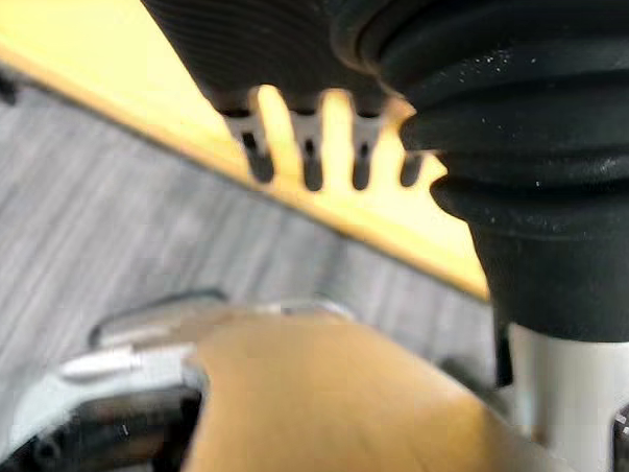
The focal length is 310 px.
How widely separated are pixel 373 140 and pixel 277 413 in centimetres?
13.0

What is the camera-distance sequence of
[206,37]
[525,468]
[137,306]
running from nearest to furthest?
[525,468] → [206,37] → [137,306]

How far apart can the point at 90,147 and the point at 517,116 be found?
59.1 cm

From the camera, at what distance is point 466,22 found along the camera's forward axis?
0.050 metres

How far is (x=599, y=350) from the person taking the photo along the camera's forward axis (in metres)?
0.063

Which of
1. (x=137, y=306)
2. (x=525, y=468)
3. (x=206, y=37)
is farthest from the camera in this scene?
(x=137, y=306)

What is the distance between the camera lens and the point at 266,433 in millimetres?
64

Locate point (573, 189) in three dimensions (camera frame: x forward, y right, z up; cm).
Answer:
(5.3, 4.4, 0.8)

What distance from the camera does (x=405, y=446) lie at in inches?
2.51

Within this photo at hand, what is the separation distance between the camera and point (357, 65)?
85 millimetres

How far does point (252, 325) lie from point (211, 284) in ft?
1.273

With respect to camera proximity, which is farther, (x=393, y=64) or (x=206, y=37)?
(x=206, y=37)

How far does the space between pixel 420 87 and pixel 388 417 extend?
7.7cm

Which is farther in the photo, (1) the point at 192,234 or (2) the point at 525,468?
(1) the point at 192,234

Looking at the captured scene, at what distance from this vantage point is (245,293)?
1.694 feet

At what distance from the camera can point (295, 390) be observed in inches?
3.05

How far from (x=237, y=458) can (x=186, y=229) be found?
49.4 cm

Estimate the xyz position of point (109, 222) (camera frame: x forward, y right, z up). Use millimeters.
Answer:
(484, -306, 19)

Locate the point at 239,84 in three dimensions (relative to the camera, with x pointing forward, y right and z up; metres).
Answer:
(0.124, -0.028, 0.057)

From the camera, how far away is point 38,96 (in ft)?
1.599

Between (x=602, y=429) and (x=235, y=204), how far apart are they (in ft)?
1.706

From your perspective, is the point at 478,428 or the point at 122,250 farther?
the point at 122,250

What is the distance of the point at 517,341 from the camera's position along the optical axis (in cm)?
8.0
